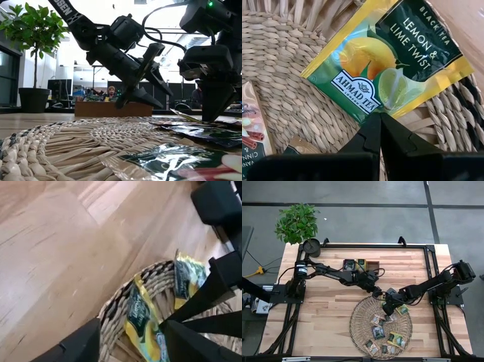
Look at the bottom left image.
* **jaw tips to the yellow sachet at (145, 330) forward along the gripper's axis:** 5.2 centimeters
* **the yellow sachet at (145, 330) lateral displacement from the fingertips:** 1.2 centimeters right
